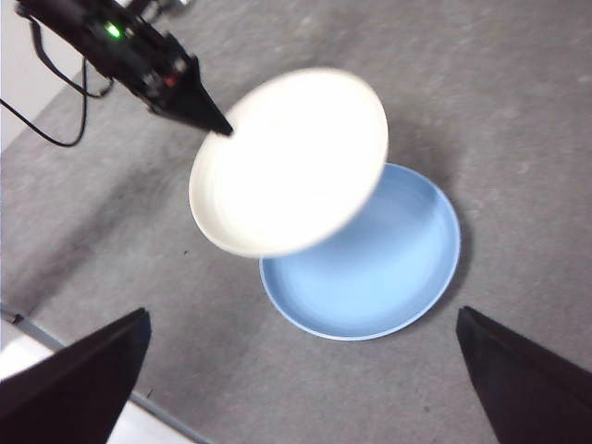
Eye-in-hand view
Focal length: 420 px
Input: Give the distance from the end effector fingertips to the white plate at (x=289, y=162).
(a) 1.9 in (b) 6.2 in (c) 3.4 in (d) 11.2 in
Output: d
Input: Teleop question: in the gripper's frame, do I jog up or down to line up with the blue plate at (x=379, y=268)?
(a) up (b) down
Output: b
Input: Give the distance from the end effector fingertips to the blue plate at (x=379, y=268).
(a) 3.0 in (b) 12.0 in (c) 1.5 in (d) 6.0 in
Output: b
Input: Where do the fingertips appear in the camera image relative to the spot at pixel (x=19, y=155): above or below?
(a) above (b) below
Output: b
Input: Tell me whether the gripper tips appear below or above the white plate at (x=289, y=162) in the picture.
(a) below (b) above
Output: a
